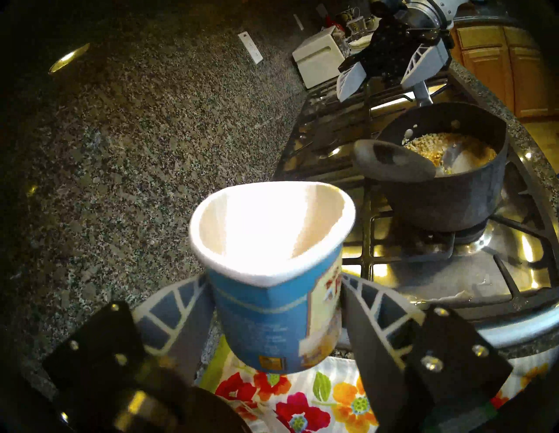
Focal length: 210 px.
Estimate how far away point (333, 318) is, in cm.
9.5
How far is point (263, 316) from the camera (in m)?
0.078
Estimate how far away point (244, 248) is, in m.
0.136
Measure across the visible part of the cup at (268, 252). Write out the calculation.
Physical size ~ 10.8 cm
Opposite edges: (254, 367), (277, 181)
Size in the image = sqrt((277 - 254)**2 + (367 - 181)**2) = 187 px
